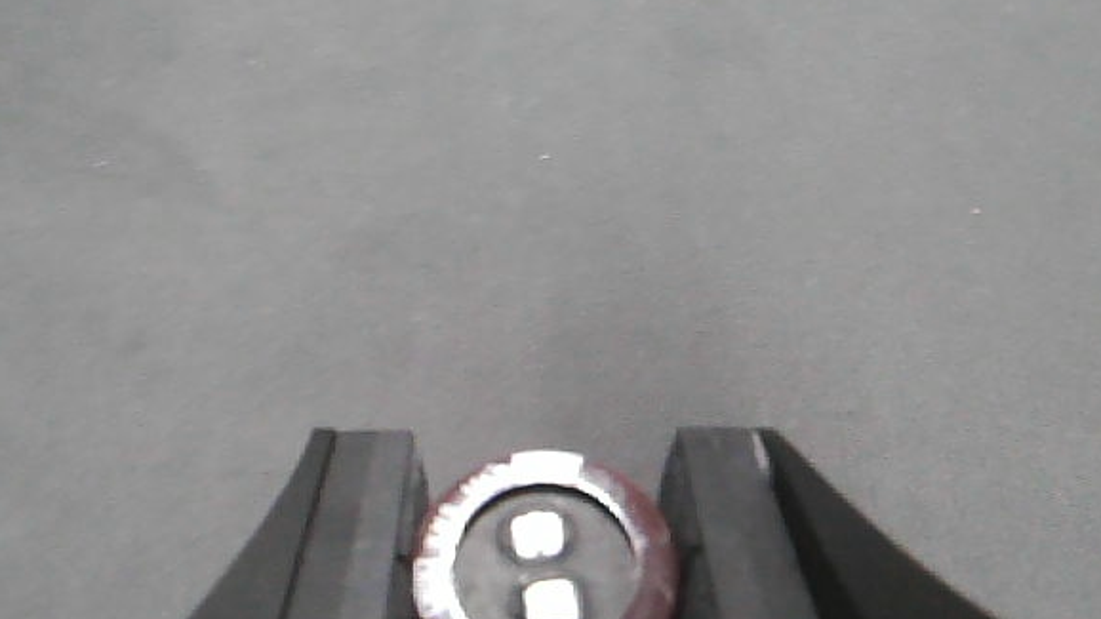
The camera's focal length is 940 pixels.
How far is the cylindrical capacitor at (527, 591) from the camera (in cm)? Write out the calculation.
Physical size ≈ 2.6 cm
Endpoints: (414, 591), (677, 591)
Size in pixels = 677 - 414 = 263 px
Depth = focal length * physical size / size in pixels = 940 * 2.6 / 263 = 9.3 cm
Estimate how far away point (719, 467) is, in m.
0.10
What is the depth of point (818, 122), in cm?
55.6
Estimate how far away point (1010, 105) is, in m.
0.56
